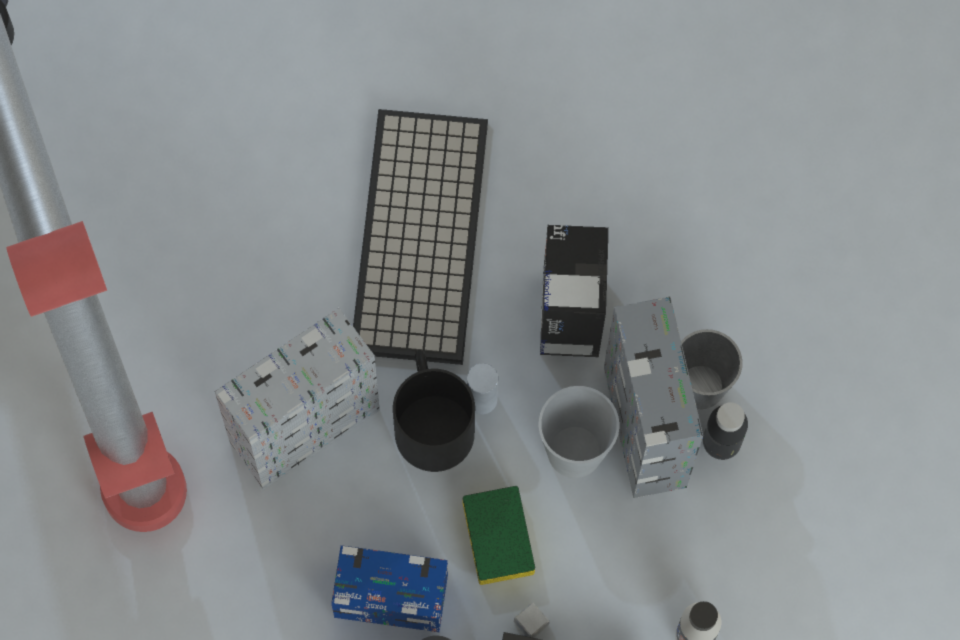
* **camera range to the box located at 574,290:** 3.0 metres.
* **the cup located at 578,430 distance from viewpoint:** 3.1 metres.
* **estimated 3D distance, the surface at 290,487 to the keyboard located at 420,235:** 0.3 metres.
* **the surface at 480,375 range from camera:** 3.0 metres.
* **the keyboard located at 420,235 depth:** 3.2 metres.
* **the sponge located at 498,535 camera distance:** 3.1 metres.
